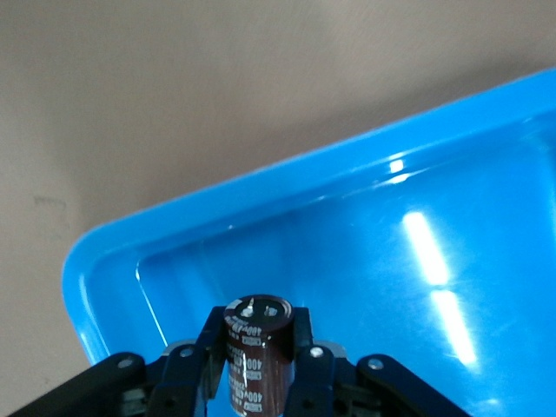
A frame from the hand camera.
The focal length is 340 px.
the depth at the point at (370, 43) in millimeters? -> 150 mm
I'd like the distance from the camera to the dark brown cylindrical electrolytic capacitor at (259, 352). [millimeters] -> 125 mm
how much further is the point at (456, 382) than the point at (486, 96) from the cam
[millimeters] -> 58 mm
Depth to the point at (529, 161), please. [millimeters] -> 145 mm
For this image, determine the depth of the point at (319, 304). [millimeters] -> 170 mm
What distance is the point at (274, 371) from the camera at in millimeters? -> 128 mm
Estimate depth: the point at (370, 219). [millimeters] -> 158 mm
